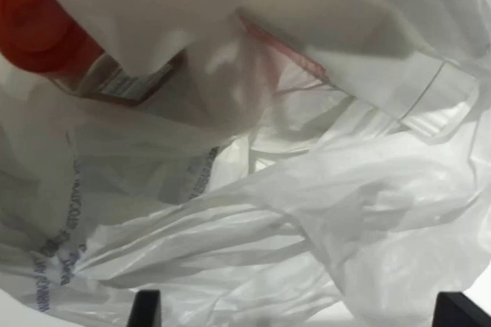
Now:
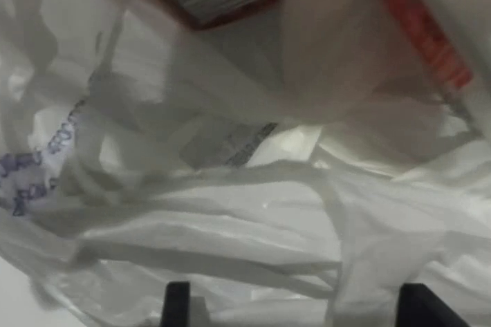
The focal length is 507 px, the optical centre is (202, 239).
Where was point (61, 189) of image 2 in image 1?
[88, 250]
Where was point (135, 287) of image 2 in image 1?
[169, 299]
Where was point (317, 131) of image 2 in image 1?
[245, 140]
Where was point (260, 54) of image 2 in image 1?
[185, 103]
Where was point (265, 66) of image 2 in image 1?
[192, 110]
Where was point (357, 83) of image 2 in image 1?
[259, 95]
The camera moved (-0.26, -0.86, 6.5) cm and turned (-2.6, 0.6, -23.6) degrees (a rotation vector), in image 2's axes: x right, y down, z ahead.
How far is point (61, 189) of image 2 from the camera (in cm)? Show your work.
Same point in image 1: (88, 250)
Lens distortion: small
With the camera's turn undone = (88, 250) rotated by (2.6, -0.6, 23.6) degrees = (92, 180)
Disparity in x = 92 - 61 = 31 px
Pixels from centre = 92 - 202 = -110 px
Depth = (focal length * move right - pixels from centre * move ahead) / disparity = (507 * (-0.26) - (-110) * 6.5) / 31 = (-131.82 - (-715)) / 31 = 583.18 / 31 = 18.8 cm
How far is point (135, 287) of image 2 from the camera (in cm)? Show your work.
Same point in image 1: (169, 299)
Lens distortion: small
With the camera's turn undone = (169, 299) rotated by (2.6, -0.6, 23.6) degrees = (147, 257)
Disparity in y = 257 - 287 = -30 px
Pixels from centre = 257 - 239 = 18 px
Depth = (focal length * move down - pixels from centre * move ahead) / disparity = (507 * (-0.86) - 18 * 6.5) / (-30) = (-436.02 - 117) / (-30) = -553.02 / (-30) = 18.4 cm
